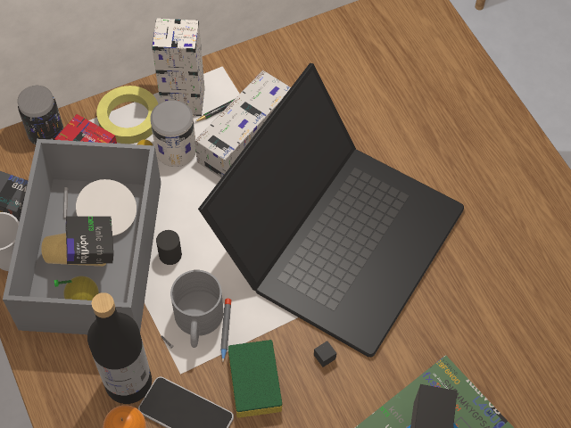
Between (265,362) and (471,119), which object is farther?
(471,119)

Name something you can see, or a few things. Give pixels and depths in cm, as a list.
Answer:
- mug (196,300): 173.8 cm

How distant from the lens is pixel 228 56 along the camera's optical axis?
200.1cm

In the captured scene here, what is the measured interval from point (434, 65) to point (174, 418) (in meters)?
0.85

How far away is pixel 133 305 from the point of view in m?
1.62

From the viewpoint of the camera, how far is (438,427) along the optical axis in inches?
59.02

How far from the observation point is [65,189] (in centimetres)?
183.6

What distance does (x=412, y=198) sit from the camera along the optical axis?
183.5 cm

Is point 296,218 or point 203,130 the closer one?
point 296,218

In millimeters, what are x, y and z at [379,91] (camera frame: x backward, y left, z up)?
(-1965, -178, 232)

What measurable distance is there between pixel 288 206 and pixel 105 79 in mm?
653

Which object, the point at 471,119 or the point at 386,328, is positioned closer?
the point at 386,328

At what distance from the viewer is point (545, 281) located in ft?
5.81

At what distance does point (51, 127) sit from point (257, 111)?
14.48 inches

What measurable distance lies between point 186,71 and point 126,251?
330 mm

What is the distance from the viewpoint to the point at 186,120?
1.79 metres

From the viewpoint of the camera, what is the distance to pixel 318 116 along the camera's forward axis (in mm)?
1787

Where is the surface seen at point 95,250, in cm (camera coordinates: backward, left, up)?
(-164.4, 30.0, -5.7)
